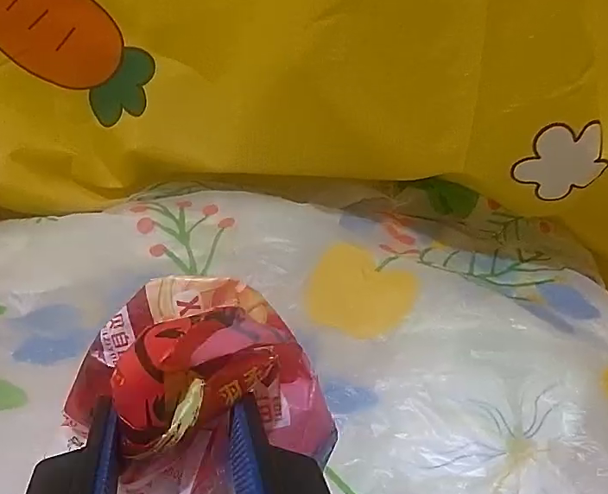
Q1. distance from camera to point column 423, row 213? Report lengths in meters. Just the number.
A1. 0.369

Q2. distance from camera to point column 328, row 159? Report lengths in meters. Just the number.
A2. 0.337

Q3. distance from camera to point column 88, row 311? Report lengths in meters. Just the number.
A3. 0.287

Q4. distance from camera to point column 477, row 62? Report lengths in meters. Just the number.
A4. 0.262

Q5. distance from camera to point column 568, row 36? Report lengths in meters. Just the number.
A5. 0.251

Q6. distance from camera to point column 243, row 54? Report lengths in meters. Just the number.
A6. 0.297

